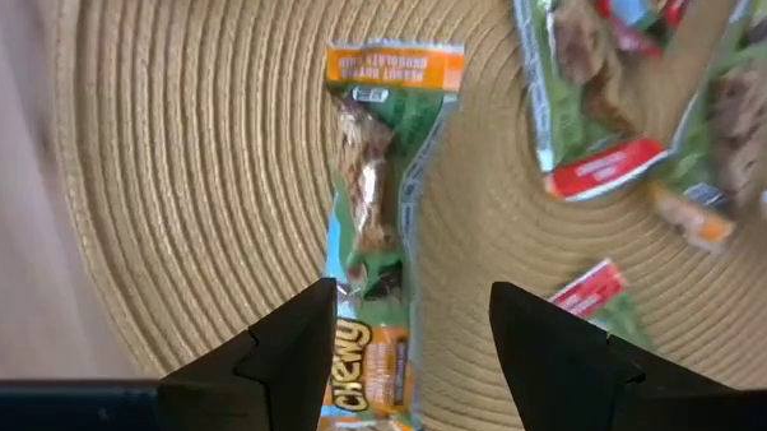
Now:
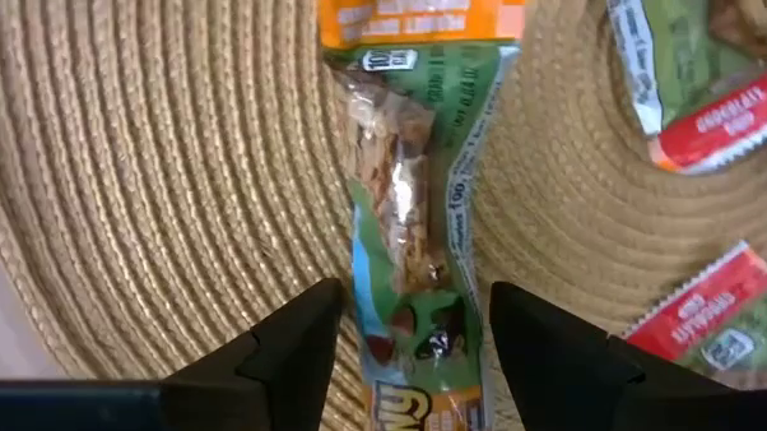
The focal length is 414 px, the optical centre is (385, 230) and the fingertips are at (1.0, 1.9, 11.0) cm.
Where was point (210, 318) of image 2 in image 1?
[216, 262]
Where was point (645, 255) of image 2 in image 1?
[539, 260]
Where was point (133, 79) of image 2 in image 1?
[190, 82]
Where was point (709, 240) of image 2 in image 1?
[582, 254]
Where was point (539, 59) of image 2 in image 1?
[478, 110]
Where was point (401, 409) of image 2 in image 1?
[350, 338]
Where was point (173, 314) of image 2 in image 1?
[189, 255]
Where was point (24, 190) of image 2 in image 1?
[97, 148]
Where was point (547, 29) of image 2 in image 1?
[486, 91]
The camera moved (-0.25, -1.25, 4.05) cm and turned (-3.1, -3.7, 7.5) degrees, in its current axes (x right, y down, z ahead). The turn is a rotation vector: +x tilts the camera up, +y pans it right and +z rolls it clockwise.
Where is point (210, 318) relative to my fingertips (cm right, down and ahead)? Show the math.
Same point in image 1: (216, 262)
Lens distortion: small
With the camera's turn undone = (216, 262) rotated by (3.1, 3.7, -7.5) degrees = (251, 259)
Parallax in y = 259 - 318 = -59 px
Pixels from centre = 259 - 230 = 29 px
Depth = (focal length · move down - pixels from centre · move ahead) / parallax = (414 · (-1.25) - 29 · 4.05) / (-59) = (-517.5 - 117.45) / (-59) = -634.95 / (-59) = 10.8 cm
Right of the camera = (x - centre x) · depth / focal length = (210 - 385) · 10.8 / 414 = -4.6 cm
Down from the camera = (y - centre y) · depth / focal length = (318 - 230) · 10.8 / 414 = 2.3 cm
From the fingertips = (right, down, depth) - fingertips = (-4.6, 2.3, 10.8) - (1.0, 1.9, 11.0) = (-5.6, 0.4, -0.2) cm
Would the fingertips close on that exact spot? no
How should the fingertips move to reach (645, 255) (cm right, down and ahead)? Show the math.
Same point in image 1: (539, 260)
Lens distortion: small
With the camera's turn undone = (539, 260) rotated by (3.1, 3.7, -7.5) degrees = (571, 215)
Parallax in x = 571 - 645 = -74 px
Pixels from centre = 571 - 385 = 186 px
Depth = (focal length · move right - pixels from centre · move ahead) / parallax = (414 · (-0.25) - 186 · 4.05) / (-74) = (-103.5 - 753.3) / (-74) = -856.8 / (-74) = 11.6 cm
Right of the camera = (x - centre x) · depth / focal length = (645 - 385) · 11.6 / 414 = 7.3 cm
Down from the camera = (y - centre y) · depth / focal length = (255 - 230) · 11.6 / 414 = 0.7 cm
From the fingertips = (right, down, depth) - fingertips = (7.3, 0.7, 11.6) - (1.0, 1.9, 11.0) = (6.3, -1.2, 0.6) cm
Would the fingertips close on that exact spot? no
